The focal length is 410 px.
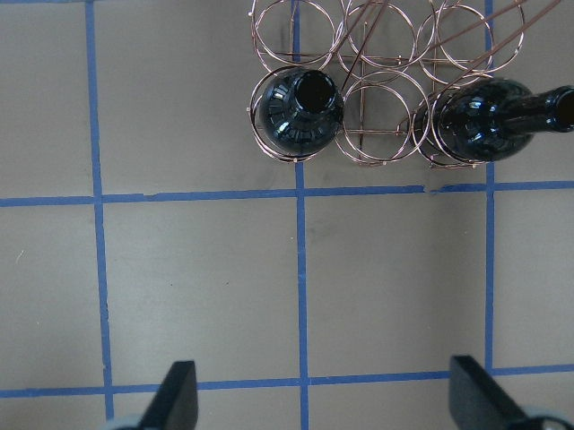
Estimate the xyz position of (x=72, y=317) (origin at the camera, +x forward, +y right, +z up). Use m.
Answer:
(0.510, -0.271, -0.130)

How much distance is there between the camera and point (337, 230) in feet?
1.69

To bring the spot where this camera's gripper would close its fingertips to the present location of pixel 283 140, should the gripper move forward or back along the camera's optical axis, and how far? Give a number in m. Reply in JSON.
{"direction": "forward", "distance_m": 0.184}

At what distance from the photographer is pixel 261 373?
524mm

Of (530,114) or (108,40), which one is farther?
(108,40)

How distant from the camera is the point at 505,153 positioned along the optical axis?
0.35m

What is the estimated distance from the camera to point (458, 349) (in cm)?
53.3

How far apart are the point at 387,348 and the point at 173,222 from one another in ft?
1.03

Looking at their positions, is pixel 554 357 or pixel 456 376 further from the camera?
pixel 554 357

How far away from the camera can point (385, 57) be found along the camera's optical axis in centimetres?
50.1

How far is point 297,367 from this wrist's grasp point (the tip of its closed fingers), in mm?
391

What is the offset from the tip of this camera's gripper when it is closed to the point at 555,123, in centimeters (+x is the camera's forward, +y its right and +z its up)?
(10.3, 15.7, 11.7)

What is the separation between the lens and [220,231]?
0.51 meters

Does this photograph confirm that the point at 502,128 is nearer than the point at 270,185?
Yes

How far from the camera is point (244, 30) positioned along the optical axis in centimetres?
49.4

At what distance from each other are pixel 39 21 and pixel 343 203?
0.42 meters

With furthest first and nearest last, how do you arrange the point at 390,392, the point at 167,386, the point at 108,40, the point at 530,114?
the point at 390,392 > the point at 108,40 > the point at 530,114 > the point at 167,386

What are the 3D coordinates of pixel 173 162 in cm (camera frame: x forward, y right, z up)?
(50.2, -14.4, 6.0)

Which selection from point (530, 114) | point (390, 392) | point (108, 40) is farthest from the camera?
point (390, 392)

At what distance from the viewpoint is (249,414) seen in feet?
1.73

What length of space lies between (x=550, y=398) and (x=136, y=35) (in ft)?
2.28

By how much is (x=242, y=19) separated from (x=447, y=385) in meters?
0.53

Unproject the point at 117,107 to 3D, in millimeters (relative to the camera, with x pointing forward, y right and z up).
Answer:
(494, -209, 125)

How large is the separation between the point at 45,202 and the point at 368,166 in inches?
15.53

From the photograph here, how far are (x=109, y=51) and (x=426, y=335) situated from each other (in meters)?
0.52

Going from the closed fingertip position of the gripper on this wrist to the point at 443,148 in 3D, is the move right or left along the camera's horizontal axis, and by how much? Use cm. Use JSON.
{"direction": "right", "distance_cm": 13.4}

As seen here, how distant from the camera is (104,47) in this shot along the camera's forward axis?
0.49 metres
